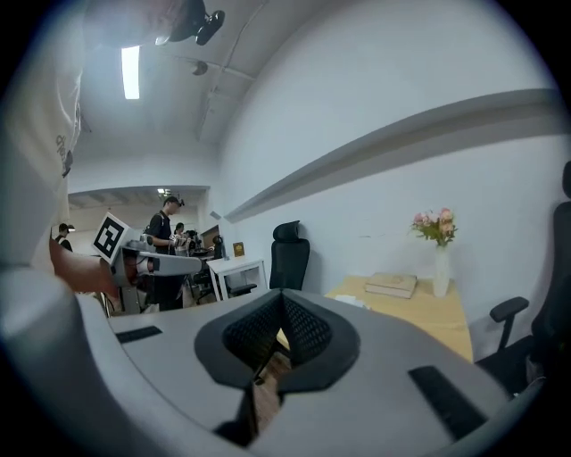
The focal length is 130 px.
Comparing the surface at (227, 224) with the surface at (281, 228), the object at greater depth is the surface at (227, 224).
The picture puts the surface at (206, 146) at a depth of 2.368 m.
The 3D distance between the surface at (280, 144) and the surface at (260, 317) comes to 1.175 m.
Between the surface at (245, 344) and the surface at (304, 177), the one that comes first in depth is the surface at (245, 344).
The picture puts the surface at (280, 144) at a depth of 1.003 m.
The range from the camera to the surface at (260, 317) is 0.079 m.
